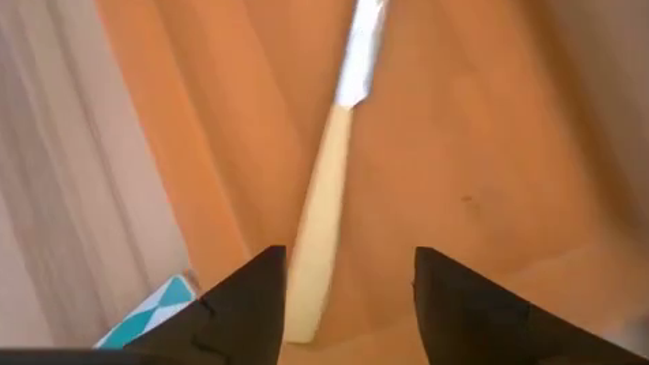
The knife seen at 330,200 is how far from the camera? 20.3cm
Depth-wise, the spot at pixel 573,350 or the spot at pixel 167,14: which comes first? The spot at pixel 573,350
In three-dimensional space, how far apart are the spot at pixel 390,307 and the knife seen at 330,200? 5.9cm
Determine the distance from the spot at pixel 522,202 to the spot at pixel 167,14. 19.7cm
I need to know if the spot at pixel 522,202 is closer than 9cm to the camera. No
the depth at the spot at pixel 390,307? 21.0cm
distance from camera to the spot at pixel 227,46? 21.5cm
